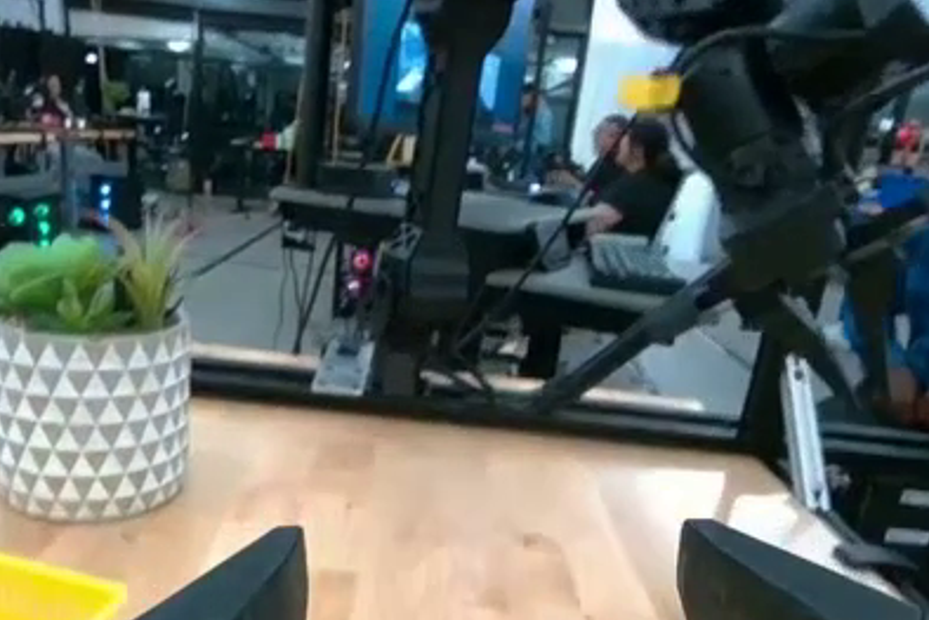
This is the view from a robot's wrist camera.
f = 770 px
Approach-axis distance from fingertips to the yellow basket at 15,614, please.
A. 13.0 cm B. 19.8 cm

B

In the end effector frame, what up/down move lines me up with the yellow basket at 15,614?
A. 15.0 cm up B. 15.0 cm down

B

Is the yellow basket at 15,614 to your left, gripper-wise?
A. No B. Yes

B

